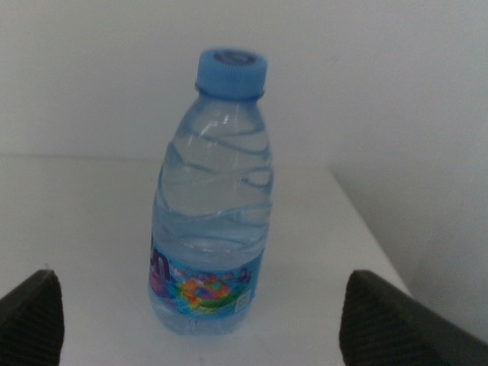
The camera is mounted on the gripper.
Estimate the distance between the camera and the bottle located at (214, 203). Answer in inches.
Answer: 9.0
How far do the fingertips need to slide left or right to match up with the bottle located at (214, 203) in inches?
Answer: right by 0.4
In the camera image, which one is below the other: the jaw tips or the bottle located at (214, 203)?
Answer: the jaw tips
